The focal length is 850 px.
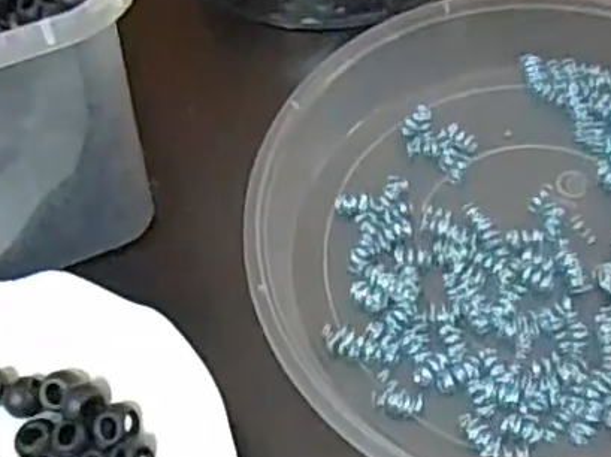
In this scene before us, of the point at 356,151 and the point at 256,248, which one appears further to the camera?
the point at 356,151

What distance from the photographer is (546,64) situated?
40.0cm

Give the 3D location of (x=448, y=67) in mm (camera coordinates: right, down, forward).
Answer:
(71, -79, 414)

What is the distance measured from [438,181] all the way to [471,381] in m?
0.095

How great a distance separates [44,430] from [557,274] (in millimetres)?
205

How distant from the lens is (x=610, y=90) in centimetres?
38.6

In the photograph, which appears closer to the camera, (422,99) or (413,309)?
(413,309)

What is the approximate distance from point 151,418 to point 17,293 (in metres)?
0.075

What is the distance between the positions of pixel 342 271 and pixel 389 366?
0.164 feet

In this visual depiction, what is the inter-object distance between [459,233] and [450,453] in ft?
0.299

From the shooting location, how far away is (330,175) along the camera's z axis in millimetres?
382

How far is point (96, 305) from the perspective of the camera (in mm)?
342

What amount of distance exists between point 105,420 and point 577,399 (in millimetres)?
171

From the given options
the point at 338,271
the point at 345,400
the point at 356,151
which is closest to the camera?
the point at 345,400

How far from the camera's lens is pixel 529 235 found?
34.8cm

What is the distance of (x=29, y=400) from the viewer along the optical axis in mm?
330

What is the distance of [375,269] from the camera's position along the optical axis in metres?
0.349

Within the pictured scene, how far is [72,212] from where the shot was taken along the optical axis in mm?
355

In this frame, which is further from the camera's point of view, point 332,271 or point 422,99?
point 422,99

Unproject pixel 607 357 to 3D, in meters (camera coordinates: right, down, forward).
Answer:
(0.114, 0.049, 0.315)

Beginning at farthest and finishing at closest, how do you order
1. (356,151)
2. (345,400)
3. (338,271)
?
(356,151)
(338,271)
(345,400)

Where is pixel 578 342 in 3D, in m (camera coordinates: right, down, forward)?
(0.105, 0.044, 0.320)

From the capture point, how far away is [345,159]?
15.29 inches
